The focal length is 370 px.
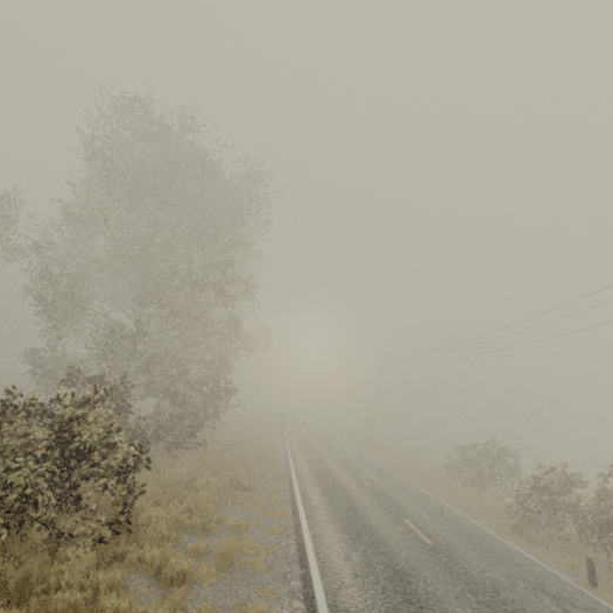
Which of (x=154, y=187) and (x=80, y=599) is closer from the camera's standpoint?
(x=80, y=599)

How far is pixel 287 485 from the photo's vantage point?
1530 cm

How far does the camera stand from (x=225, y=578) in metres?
6.67

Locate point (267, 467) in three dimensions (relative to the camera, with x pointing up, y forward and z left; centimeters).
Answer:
(-795, 1775, 195)

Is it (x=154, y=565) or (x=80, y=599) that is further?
(x=154, y=565)

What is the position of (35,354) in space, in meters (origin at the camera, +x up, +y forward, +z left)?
(-2.89, 21.14, 16.02)

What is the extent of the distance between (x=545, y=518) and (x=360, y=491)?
6.97 m

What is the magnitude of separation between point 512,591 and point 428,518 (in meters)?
5.44

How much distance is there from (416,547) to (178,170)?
18.2 metres

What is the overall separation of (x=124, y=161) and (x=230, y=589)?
17.2 meters

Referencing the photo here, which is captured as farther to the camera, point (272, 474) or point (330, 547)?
point (272, 474)

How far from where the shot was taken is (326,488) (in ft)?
49.8

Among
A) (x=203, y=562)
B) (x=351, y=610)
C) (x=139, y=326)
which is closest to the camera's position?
(x=351, y=610)

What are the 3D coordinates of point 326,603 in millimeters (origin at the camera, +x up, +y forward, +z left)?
(-5226, 6269, -349)

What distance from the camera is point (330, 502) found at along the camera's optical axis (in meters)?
13.0

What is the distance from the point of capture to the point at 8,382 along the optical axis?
34.6 m

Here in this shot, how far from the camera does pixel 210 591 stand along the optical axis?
6172 mm

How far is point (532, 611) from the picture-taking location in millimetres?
7356

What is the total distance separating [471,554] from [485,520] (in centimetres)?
654

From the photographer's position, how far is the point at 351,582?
23.6 ft

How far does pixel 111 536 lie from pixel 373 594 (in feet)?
16.8

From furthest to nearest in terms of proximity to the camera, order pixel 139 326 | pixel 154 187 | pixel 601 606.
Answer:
1. pixel 139 326
2. pixel 154 187
3. pixel 601 606

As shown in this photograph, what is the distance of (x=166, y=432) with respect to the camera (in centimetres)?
1730
